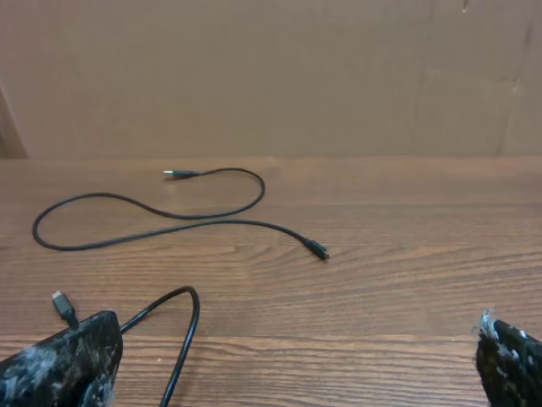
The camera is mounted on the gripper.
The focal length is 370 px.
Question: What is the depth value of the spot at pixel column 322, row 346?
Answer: about 28.7 centimetres

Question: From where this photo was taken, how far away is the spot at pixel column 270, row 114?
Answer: about 58.9 centimetres

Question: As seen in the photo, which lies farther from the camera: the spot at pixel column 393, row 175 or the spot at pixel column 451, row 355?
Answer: the spot at pixel column 393, row 175

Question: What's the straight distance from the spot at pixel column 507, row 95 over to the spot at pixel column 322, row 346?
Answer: about 49.4 centimetres

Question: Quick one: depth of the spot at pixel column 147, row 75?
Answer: about 58.3 centimetres

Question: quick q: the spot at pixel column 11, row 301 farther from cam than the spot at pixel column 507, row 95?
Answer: no

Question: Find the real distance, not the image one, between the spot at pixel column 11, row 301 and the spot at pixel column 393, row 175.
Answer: about 47.7 centimetres

